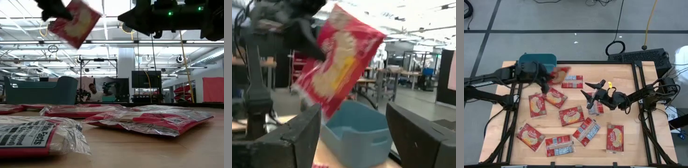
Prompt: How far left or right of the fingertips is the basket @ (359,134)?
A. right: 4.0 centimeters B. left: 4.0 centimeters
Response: A

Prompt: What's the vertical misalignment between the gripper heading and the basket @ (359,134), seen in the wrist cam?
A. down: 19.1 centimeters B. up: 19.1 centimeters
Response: A

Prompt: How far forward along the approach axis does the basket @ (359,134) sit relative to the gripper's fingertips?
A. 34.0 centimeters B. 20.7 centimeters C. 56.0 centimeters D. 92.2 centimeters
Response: B

